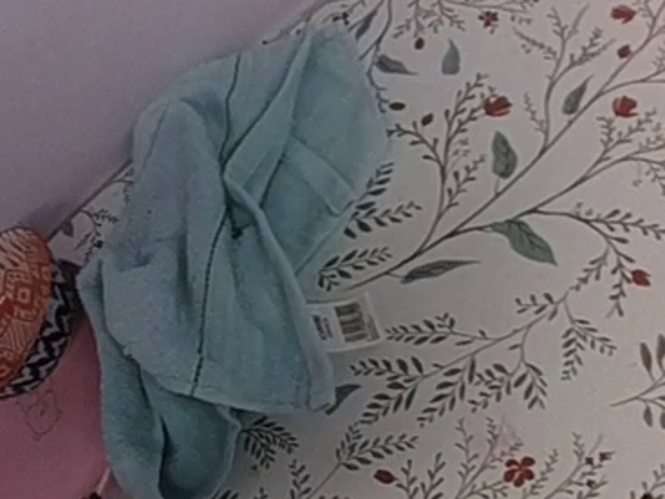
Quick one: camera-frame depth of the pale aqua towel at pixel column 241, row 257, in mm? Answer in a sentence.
The distance from the camera to the pale aqua towel at pixel column 241, row 257 is 321 mm.
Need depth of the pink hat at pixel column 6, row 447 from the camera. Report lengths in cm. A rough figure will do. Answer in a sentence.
The estimated depth of the pink hat at pixel column 6, row 447 from the camera is 37 cm.
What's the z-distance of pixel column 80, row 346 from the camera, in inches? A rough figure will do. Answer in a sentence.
From the lens, pixel column 80, row 346 is about 15 in away.
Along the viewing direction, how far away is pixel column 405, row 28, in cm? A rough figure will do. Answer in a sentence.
The range from the camera to pixel column 405, row 28 is 40 cm.
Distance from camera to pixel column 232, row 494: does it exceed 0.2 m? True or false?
true
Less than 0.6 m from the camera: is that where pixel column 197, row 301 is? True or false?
true
